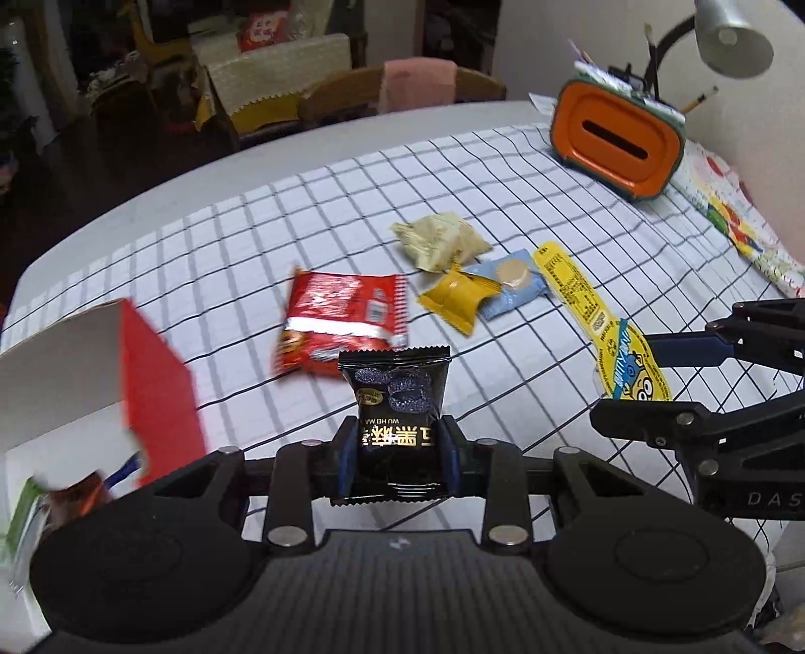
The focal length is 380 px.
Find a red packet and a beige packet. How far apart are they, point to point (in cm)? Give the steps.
Red packet: at (342, 327), depth ≈ 28.1 cm
Beige packet: at (443, 241), depth ≈ 31.9 cm
Difference across the image ≈ 11.1 cm
Depth difference = 31.9 − 28.1 = 3.8 cm
Distance = √(difference across the image² + depth difference²) = √(11.1² + 3.8²) = 11.7 cm
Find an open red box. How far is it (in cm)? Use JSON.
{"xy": [101, 378], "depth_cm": 23.3}
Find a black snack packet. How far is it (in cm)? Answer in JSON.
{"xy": [395, 402], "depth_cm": 15.0}
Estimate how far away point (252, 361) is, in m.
0.295
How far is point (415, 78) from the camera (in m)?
0.633
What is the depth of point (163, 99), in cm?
227.5
